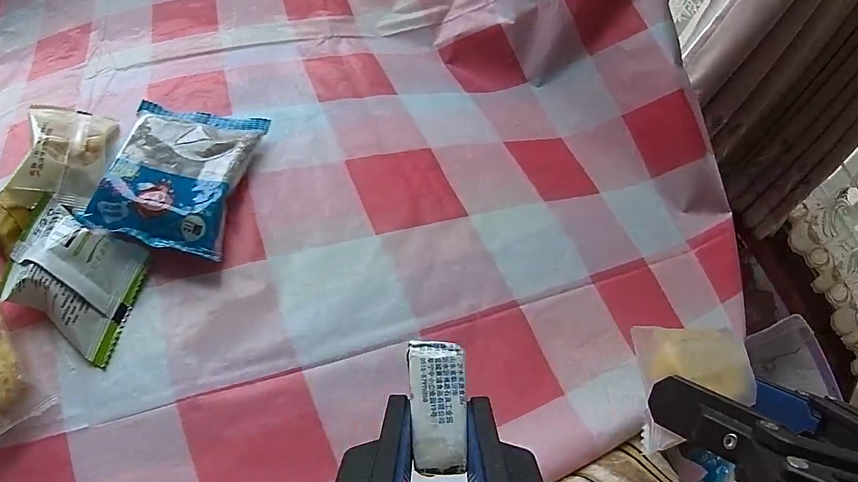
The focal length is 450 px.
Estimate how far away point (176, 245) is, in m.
0.178
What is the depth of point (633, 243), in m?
0.283
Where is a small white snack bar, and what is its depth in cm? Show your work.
Location: (438, 406)
Edge pixels: (435, 342), (441, 474)
Size in pixels = sqrt((441 - 435)^2 + (474 - 342)^2) = 132 px
Physical size: about 3.4 cm
Distance from the camera = focal length * physical size / size in pixels = 450 * 3.4 / 132 = 11.6 cm
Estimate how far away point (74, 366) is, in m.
0.149
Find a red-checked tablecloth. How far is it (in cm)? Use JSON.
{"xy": [443, 169], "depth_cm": 26.4}
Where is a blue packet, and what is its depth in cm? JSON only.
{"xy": [173, 194], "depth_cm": 18.2}
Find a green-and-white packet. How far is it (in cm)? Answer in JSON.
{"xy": [78, 293], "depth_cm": 15.1}
